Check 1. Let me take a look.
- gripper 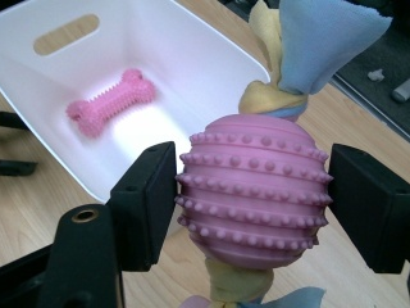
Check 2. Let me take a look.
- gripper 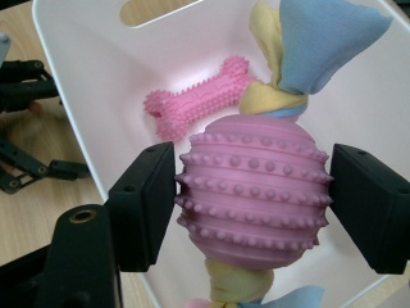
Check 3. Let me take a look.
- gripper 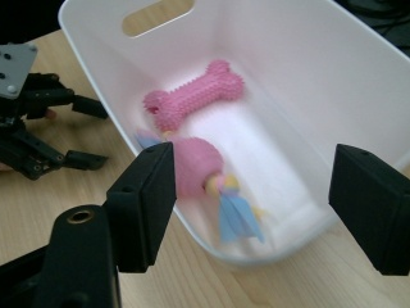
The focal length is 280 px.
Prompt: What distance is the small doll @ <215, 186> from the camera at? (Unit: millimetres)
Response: 274 millimetres

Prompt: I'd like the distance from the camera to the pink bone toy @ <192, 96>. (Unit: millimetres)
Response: 324 millimetres

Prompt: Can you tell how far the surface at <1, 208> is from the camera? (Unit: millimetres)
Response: 321 millimetres

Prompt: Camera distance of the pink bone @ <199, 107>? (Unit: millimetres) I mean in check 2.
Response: 273 millimetres

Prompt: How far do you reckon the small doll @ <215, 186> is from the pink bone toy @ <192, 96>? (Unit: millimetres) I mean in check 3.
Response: 112 millimetres

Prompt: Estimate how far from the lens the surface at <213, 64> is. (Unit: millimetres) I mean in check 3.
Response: 342 millimetres

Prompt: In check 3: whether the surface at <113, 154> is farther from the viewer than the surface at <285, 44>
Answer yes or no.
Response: Yes

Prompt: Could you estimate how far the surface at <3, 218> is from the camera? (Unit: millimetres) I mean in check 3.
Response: 315 millimetres

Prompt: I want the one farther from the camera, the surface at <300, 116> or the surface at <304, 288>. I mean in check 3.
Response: The surface at <300, 116>

